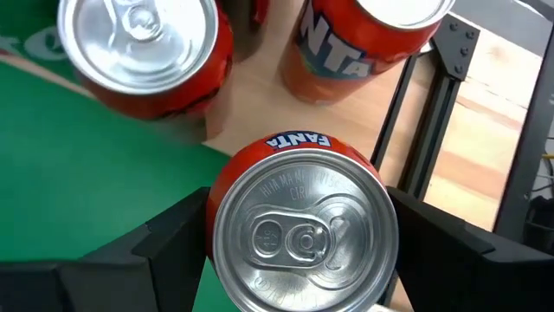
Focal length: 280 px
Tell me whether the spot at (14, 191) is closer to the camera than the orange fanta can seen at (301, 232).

nope

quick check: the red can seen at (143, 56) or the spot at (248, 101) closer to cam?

The closer one is the red can seen at (143, 56).

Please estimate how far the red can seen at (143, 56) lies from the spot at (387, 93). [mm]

It comes to 210 millimeters.

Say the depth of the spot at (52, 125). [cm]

I'd estimate 24.4 centimeters.

